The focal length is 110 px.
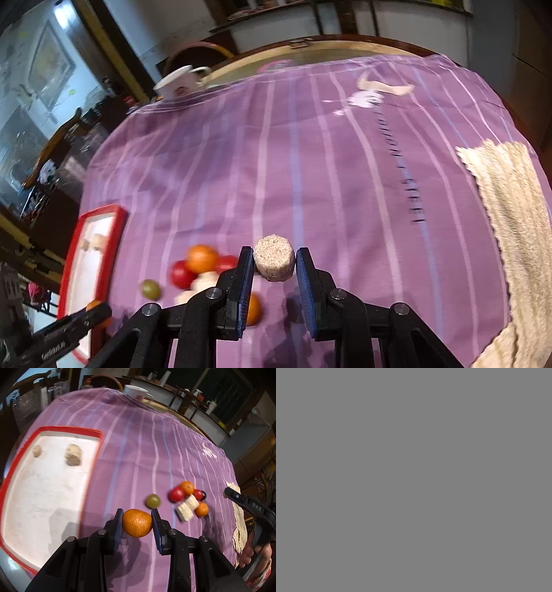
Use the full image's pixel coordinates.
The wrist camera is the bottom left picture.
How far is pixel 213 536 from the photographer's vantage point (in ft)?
0.673

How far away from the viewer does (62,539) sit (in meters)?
0.116

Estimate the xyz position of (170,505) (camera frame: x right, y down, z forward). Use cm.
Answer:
(6.7, 4.5, 21.0)

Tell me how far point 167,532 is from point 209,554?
3.9 cm

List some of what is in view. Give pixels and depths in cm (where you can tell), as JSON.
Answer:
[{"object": "red-rimmed white tray", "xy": [69, 429], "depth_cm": 19.2}, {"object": "purple striped cloth", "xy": [146, 450], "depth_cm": 25.8}, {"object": "white mug", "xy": [136, 392]}, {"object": "orange mandarin", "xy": [137, 522], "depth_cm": 9.9}, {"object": "smaller tomato", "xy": [197, 494], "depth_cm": 21.8}, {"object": "red tomato", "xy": [176, 494], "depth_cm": 20.0}]

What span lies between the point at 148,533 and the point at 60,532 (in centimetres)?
13.5

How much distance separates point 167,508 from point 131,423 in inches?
10.91

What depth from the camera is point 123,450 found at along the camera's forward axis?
0.235m

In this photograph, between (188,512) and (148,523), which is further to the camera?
(188,512)

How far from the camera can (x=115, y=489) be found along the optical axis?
7.32 inches

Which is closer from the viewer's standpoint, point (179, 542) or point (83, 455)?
point (179, 542)

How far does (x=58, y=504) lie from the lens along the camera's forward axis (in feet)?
0.455

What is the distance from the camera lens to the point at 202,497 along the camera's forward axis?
224 mm

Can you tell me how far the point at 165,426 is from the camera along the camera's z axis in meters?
0.360

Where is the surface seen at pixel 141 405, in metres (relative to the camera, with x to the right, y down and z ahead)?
(0.017, -0.344, 0.375)

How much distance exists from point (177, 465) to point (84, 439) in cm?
24.9

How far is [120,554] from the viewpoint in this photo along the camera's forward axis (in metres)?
0.137
